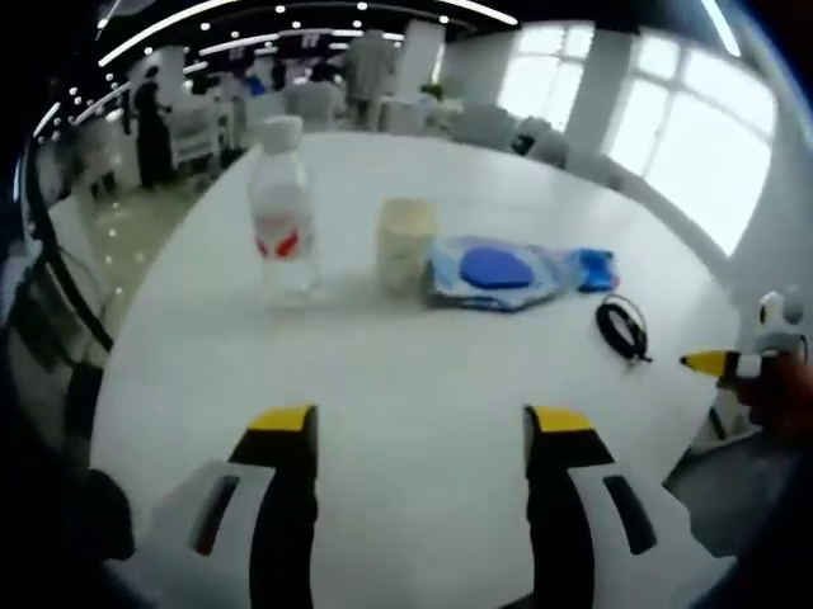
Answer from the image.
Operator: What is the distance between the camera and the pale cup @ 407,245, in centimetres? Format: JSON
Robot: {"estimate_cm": 24.5}
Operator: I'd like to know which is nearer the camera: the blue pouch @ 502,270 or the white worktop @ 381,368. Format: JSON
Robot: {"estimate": "white worktop"}
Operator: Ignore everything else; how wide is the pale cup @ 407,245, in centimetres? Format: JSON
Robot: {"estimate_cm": 5.0}
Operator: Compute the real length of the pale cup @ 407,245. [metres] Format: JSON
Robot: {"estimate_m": 0.102}
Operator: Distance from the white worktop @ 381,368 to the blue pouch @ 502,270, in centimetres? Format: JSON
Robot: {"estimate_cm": 20.2}
